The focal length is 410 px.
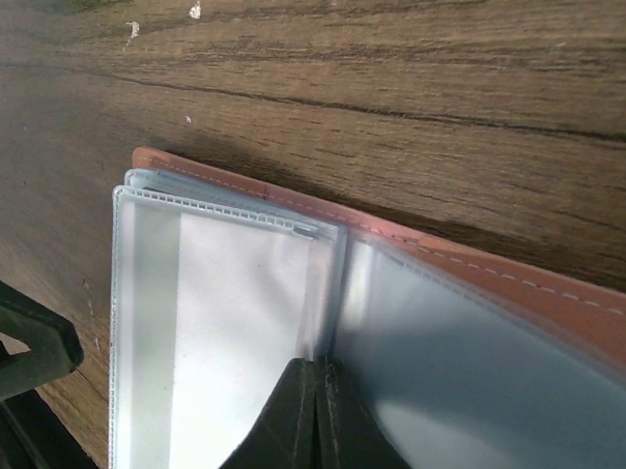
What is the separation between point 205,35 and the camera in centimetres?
11.5

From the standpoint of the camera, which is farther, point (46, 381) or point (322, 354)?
point (46, 381)

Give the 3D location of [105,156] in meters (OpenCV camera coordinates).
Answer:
(-0.082, -0.030, 0.157)

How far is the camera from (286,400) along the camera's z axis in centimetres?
7.1

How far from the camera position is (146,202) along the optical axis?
0.320 ft

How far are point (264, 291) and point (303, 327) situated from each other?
1.2cm

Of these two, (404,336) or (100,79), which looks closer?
(404,336)

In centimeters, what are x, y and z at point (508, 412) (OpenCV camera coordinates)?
(3.3, 3.0, 6.9)

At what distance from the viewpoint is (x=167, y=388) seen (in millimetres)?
112

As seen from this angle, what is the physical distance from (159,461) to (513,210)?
0.12m

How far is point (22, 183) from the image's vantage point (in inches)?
8.45

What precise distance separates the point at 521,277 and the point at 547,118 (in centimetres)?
2.7

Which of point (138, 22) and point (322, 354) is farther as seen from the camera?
point (138, 22)

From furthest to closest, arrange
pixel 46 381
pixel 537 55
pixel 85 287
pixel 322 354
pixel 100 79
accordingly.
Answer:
pixel 85 287, pixel 100 79, pixel 46 381, pixel 322 354, pixel 537 55

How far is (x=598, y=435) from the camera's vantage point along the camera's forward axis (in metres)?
0.06

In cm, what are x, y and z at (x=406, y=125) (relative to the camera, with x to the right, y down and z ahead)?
(1.9, -2.2, 8.2)

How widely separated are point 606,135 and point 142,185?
0.10 m

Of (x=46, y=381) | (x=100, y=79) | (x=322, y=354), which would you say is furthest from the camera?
(x=100, y=79)

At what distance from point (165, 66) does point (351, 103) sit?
72 millimetres

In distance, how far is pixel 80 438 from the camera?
0.20 meters

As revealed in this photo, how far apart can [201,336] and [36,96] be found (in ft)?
0.54

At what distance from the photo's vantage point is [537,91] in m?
0.07

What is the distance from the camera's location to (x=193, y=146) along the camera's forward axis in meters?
0.12
